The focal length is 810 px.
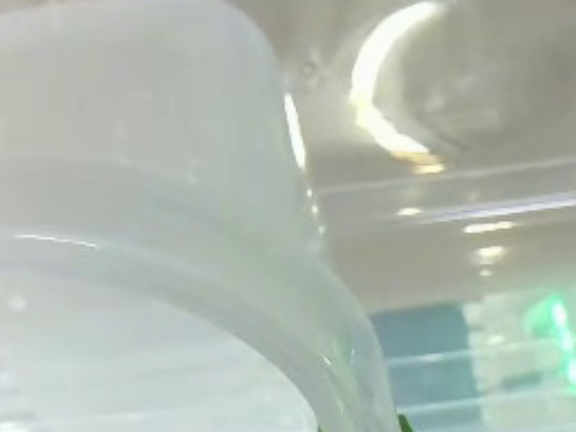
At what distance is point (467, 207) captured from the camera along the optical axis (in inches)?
13.31

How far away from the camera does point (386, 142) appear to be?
1.046ft

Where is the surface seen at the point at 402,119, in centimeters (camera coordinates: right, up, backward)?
(4.4, 3.8, -31.2)

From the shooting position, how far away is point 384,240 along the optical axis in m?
0.349

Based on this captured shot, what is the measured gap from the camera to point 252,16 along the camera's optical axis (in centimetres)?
28.6

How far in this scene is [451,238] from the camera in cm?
34.8

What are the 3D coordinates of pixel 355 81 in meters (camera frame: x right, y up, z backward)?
(0.025, 0.051, -0.302)

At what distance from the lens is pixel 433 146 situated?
31.9 centimetres

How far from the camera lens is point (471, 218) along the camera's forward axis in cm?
34.1

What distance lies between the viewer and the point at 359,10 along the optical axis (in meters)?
0.284

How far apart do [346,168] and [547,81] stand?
87 millimetres

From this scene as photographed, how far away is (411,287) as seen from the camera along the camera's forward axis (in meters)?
0.365

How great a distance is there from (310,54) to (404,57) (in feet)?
0.113

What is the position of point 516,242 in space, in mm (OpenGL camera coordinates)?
(100, -11, -349)
